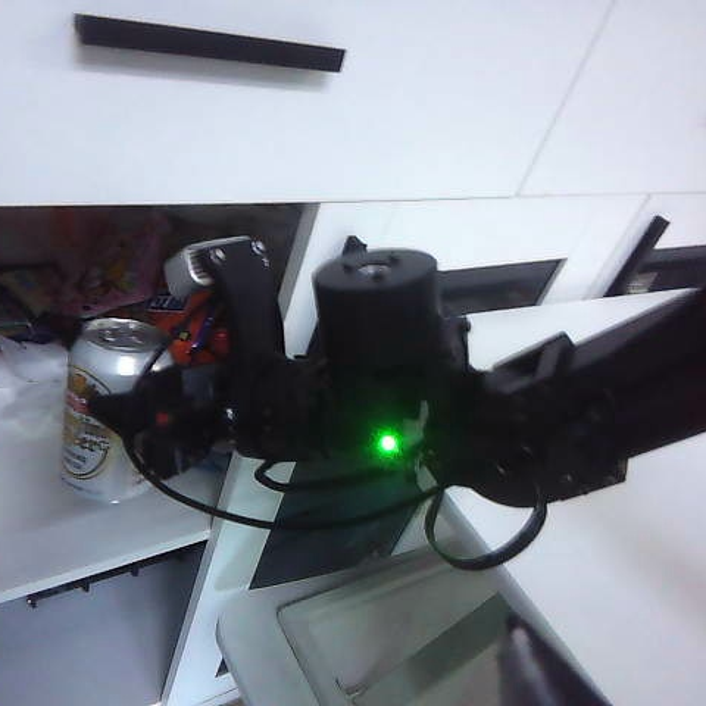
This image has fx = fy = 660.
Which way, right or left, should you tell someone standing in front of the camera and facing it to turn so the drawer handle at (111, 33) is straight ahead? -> right
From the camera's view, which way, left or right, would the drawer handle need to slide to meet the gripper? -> right
